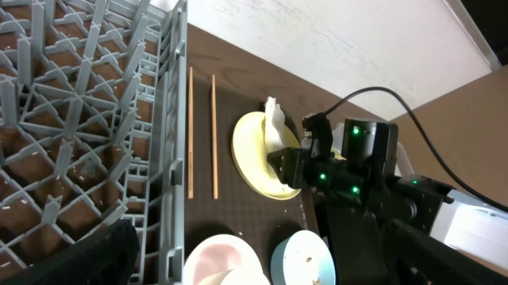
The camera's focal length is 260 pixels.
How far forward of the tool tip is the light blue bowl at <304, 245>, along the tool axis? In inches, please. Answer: Around 10.2 inches.
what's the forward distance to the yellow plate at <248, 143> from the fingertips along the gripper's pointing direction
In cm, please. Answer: Around 37.1 centimetres.
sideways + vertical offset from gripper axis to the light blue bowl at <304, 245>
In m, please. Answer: 0.086 metres right / 0.294 metres down.
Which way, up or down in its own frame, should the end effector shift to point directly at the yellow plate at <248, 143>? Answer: Down.
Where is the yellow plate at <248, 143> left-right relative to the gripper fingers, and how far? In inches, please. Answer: 0.6 inches left.
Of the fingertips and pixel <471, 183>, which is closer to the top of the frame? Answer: Pixel <471, 183>.
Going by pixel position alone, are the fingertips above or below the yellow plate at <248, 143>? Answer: Below.
